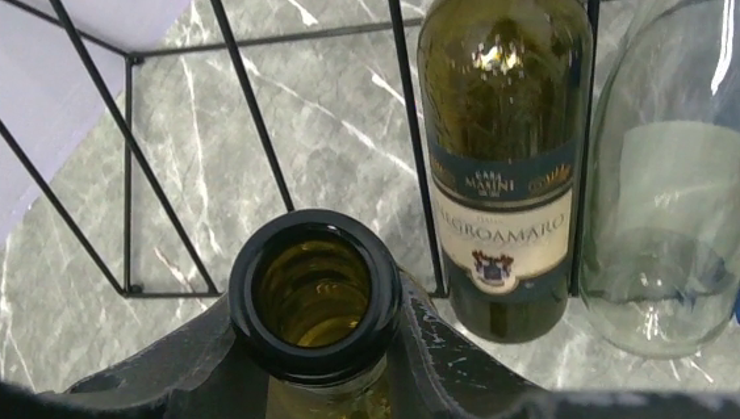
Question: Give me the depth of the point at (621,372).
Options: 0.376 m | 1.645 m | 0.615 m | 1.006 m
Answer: 0.376 m

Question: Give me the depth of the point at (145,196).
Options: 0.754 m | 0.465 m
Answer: 0.465 m

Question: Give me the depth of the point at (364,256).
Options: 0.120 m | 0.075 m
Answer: 0.120 m

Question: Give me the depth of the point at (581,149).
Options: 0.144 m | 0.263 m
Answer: 0.263 m

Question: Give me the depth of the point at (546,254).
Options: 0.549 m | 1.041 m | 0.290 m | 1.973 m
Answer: 0.290 m

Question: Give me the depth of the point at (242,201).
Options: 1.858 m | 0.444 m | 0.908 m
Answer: 0.444 m

